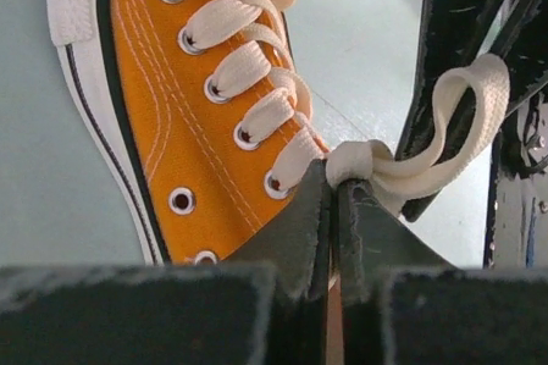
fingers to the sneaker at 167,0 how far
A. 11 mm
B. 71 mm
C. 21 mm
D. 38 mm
B
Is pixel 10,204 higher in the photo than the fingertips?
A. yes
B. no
B
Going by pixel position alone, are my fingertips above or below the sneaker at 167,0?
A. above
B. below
B
